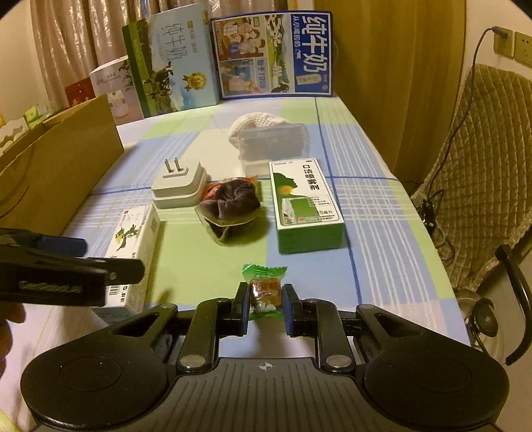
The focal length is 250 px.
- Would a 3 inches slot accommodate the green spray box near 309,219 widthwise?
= Yes.
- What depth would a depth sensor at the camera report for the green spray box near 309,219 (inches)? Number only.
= 8.0
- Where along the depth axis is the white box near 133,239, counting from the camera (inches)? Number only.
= 8.2
